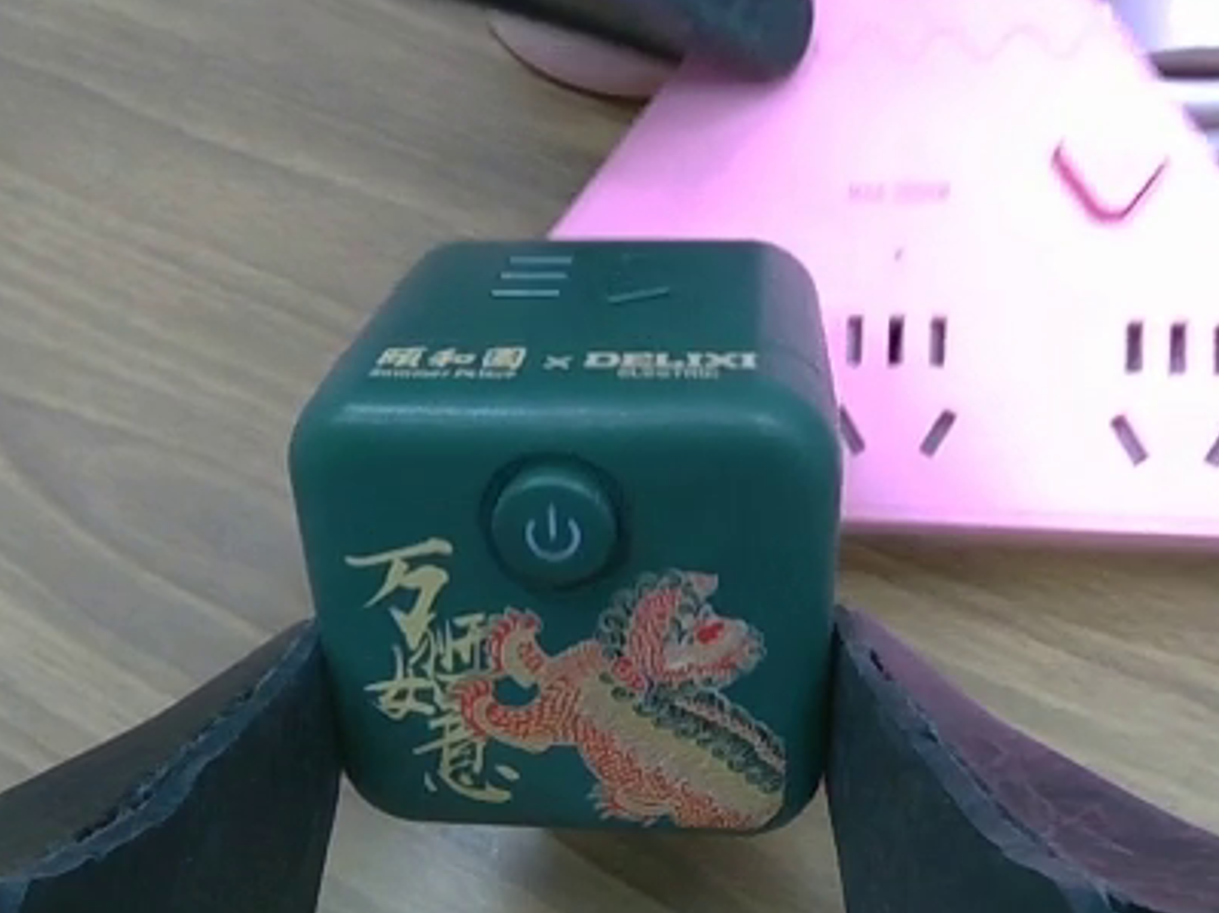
(1) how wide the dark green cube plug located at column 569, row 456 is (cm)?
Solution: 5.3 centimeters
(2) From where this photo was taken, how far away is the pink triangular power strip located at column 1086, row 346 (cm)?
Solution: 17.5 centimeters
